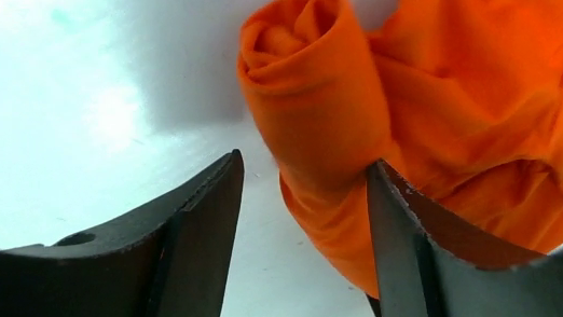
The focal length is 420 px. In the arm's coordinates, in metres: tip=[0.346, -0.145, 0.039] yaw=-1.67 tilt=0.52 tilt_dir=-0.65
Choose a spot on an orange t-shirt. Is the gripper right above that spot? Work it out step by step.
Orange t-shirt: at (510, 85)
Going straight down, the gripper lands at: (304, 165)
Gap right in the image ~ 0.080 m
Gap up in the image ~ 0.022 m
Image right, in the arm's axes = (cos(yaw), sin(yaw)) = (cos(-1.67), sin(-1.67)) = (-0.099, -0.995)
Image up, in the arm's axes = (-sin(yaw), cos(yaw)) = (0.995, -0.099)
Move = gap right * image right + gap up * image up = 0.080 * (-0.099, -0.995) + 0.022 * (0.995, -0.099) = (0.014, -0.082) m
Target = tip + move = (0.346, -0.145) + (0.014, -0.082) = (0.360, -0.227) m
Distance to move = sqrt(0.014**2 + (-0.082)**2) = 0.083 m
Lined up (within 0.02 m)? 0.083 >= 0.02, so no
